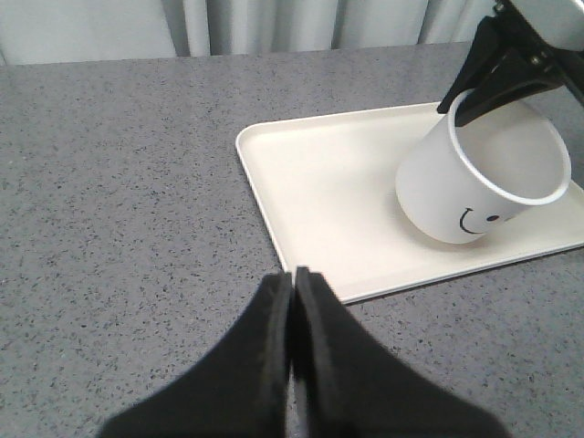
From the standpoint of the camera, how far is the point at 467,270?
33.7cm

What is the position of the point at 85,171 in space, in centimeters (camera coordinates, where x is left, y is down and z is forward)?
(18.4, -2.5, 39.8)

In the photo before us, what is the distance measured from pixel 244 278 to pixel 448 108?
193mm

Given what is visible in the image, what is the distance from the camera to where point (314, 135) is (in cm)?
46.6

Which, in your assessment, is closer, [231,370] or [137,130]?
[231,370]

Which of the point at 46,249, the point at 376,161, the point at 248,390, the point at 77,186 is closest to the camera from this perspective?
the point at 248,390

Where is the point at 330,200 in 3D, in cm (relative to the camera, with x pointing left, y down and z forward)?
(-3.4, 0.1, 39.7)

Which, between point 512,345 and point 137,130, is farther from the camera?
point 137,130

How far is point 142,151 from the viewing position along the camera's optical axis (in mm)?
425

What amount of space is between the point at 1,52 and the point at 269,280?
54.1 centimetres

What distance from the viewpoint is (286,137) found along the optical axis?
46.0 cm

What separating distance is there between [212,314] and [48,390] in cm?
10.3

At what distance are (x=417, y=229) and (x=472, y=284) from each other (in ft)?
0.201

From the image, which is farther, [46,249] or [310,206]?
[310,206]

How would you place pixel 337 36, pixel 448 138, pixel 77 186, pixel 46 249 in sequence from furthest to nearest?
pixel 337 36 > pixel 77 186 > pixel 46 249 > pixel 448 138

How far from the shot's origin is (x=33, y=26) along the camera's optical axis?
49.9 cm

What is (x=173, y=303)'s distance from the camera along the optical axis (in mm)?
310

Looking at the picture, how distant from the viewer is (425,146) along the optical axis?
1.082 ft

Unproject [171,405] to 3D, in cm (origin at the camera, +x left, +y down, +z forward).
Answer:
(1.7, 2.8, 6.1)

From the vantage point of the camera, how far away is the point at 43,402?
256 millimetres

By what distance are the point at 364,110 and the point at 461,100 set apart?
7.12 inches

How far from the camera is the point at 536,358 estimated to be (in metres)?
0.307

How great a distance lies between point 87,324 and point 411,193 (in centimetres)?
24.5
